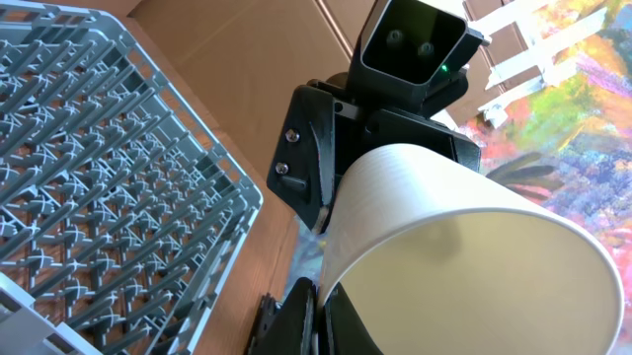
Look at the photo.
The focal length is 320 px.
distance from camera to the surface at 568,114 (mm)?
912
Where along the depth axis is the surface at 607,331, counting from the camera (mm)?
87
Kindly provide the distance between the surface at 569,306 and the surface at 32,113. (Unit: mm)
630
Please tell me the depth of the surface at 32,113 as seen from the camera. (Unit: mm)
465
camera to the surface at 515,176 distance pls
(Unit: mm)
985
Would the surface at 36,40 be farther from the viewpoint than the surface at 569,306?
Yes
